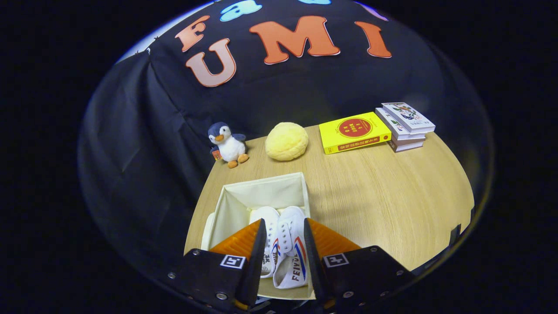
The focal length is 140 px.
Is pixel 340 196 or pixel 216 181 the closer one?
pixel 340 196

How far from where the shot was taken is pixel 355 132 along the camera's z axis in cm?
47.3

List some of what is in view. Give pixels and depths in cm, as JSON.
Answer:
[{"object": "cream fabric storage box", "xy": [261, 182], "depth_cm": 29.4}, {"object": "round yellow cushion", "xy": [286, 141], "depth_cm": 48.4}, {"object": "wooden table", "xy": [383, 196], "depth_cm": 31.8}, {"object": "yellow book", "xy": [354, 132], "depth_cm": 47.5}, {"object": "penguin plush", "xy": [227, 144], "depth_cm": 56.8}]

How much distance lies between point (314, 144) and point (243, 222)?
16.84 inches

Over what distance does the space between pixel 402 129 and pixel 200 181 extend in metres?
1.206

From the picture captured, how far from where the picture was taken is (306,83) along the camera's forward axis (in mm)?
577

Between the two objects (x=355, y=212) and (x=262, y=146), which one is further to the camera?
(x=262, y=146)

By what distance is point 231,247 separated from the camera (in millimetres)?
87

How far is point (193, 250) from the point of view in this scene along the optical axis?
0.211ft

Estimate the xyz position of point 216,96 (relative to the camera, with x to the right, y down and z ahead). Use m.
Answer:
(-0.386, -0.429, 0.656)

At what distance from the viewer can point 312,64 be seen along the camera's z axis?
49.7 cm

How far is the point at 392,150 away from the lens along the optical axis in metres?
0.417

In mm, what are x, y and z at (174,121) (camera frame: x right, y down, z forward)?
(-717, -312, 691)

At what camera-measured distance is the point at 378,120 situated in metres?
0.460

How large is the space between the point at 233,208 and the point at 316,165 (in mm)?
315

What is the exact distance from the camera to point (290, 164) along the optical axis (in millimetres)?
530

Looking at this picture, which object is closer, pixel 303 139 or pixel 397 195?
pixel 397 195

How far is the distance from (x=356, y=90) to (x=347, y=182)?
532 mm
